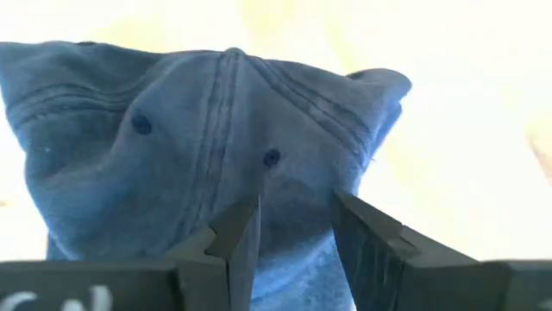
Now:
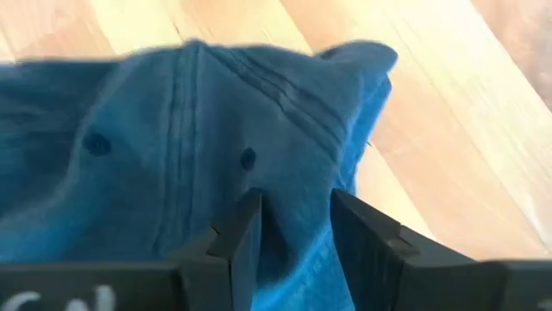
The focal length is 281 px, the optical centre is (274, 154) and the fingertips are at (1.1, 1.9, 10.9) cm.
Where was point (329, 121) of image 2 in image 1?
[360, 133]
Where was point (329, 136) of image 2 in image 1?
[359, 146]
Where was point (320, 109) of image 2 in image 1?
[353, 122]
